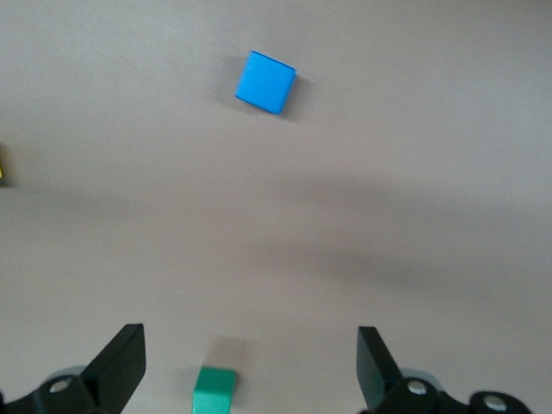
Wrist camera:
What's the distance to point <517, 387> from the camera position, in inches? Approx. 20.3 inches.
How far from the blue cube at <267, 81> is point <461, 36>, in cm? Approx. 22.4 centimetres.
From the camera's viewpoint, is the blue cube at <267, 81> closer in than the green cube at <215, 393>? Yes.
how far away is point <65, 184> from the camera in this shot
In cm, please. Approx. 45.1 centimetres.
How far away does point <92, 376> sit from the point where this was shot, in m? Approx. 0.115 metres.
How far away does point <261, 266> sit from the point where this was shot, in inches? Approx. 18.7 inches.
